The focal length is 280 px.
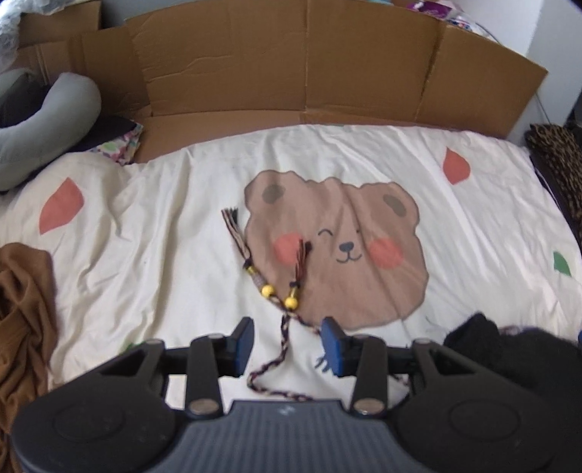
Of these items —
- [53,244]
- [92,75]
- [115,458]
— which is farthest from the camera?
[92,75]

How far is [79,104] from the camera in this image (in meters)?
0.295

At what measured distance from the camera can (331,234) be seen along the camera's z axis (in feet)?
0.968

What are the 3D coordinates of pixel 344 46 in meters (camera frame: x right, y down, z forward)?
(0.085, -0.306, 0.369)

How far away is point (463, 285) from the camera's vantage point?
269mm

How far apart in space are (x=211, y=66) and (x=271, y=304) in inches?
15.88

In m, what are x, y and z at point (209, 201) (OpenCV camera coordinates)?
(-0.094, -0.041, 0.313)

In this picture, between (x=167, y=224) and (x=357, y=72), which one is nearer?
(x=167, y=224)

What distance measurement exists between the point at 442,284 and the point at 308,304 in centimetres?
15.0

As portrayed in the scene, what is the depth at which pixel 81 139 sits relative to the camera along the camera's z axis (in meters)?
0.317

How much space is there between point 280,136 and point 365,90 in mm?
187

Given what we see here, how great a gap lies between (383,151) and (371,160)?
37 millimetres

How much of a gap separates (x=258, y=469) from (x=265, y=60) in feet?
1.621

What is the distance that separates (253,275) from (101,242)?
18.4 centimetres

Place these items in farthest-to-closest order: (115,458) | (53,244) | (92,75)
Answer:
(92,75) → (53,244) → (115,458)

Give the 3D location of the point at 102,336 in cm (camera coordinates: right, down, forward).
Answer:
(-18.7, 9.6, 21.9)

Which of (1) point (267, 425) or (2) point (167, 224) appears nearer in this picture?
(1) point (267, 425)

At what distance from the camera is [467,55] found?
0.318 meters

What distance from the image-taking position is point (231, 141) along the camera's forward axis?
0.376 m

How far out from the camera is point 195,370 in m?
0.076

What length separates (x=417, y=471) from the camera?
0.031 metres

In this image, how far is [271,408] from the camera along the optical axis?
5.3 centimetres

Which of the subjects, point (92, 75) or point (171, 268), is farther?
point (92, 75)
